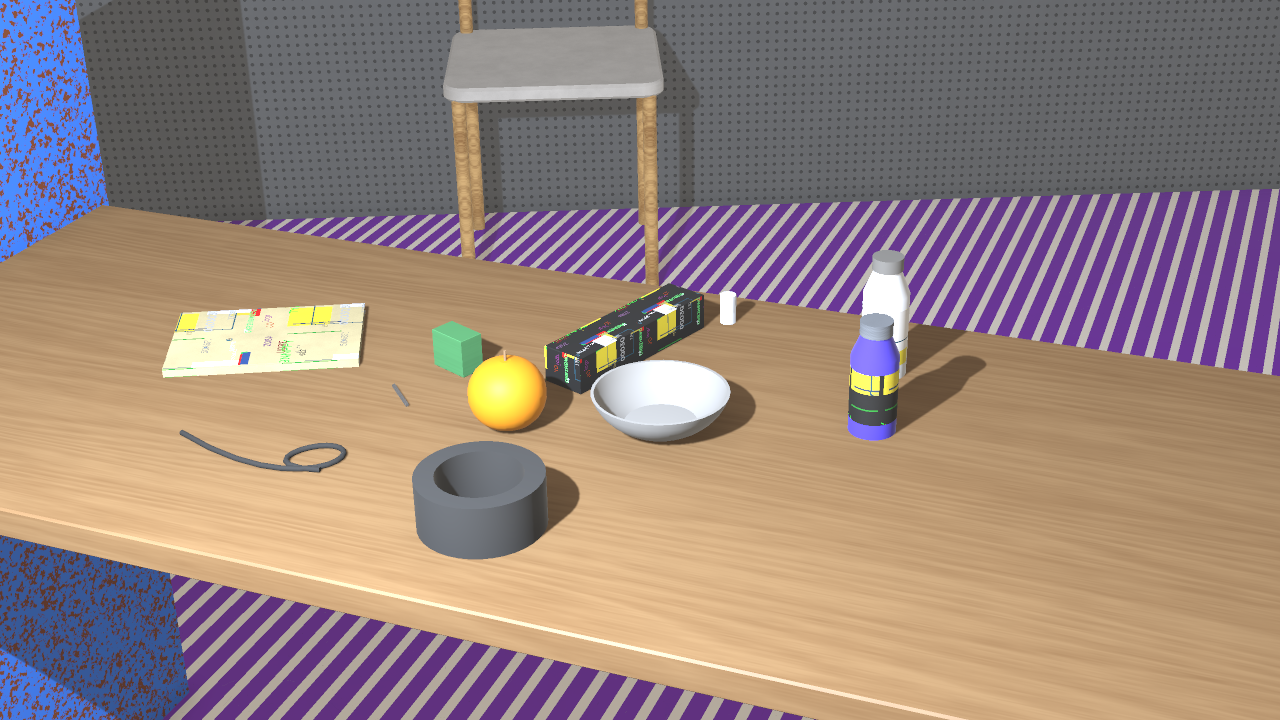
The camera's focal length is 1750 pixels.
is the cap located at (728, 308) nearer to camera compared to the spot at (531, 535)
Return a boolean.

false

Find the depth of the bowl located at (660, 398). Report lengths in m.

1.66 meters

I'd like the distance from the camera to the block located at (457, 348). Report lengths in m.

1.71 meters

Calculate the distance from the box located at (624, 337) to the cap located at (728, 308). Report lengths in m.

0.15 meters

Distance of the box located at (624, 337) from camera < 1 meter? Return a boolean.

false

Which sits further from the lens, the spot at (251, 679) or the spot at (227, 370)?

the spot at (251, 679)

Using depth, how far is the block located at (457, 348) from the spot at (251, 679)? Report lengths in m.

1.01 meters

